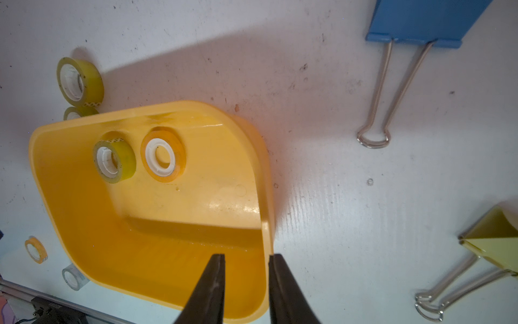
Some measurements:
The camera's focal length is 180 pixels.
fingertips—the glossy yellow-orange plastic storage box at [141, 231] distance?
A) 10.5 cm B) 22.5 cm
B
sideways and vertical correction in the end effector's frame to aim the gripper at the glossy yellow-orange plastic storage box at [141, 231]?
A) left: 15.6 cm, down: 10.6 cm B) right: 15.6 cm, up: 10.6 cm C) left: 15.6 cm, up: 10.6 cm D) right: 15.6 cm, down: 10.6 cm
A
